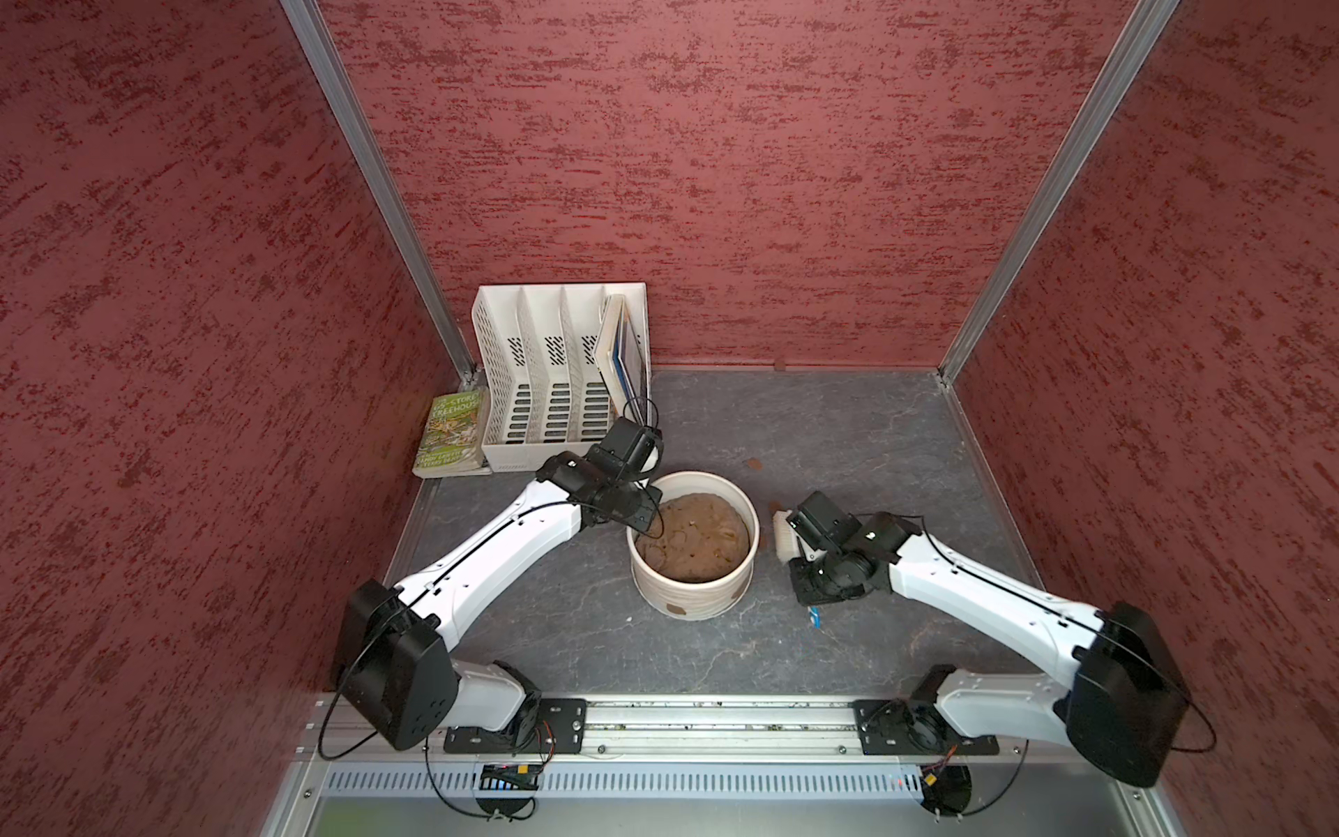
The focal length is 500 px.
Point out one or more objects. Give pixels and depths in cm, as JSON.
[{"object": "white ceramic pot with mud", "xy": [693, 560], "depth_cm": 80.8}, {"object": "book in organizer", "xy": [621, 357], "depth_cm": 91.0}, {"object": "aluminium base rail", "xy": [787, 736], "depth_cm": 75.4}, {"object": "green paperback book", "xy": [452, 443], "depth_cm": 104.4}, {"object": "white plastic file organizer", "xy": [542, 393], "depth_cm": 117.6}]
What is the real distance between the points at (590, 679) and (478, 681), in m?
0.291
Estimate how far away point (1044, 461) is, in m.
0.951
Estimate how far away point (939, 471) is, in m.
1.057
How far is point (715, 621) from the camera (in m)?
0.855
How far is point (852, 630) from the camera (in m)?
0.851
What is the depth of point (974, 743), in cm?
74.3
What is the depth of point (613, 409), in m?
1.034
